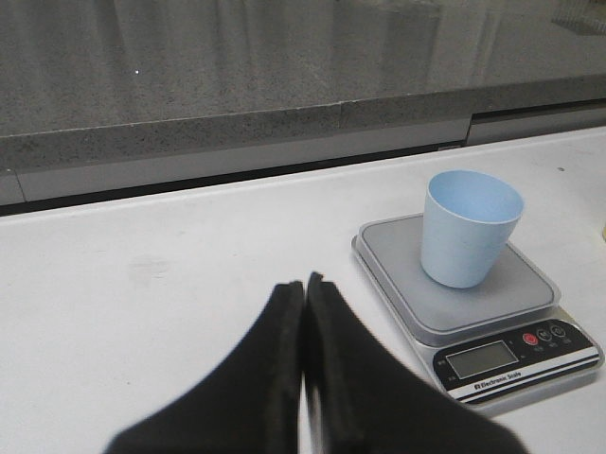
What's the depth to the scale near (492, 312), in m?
0.390 m.

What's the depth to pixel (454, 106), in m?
0.640 m.

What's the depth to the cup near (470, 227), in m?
0.354 m.

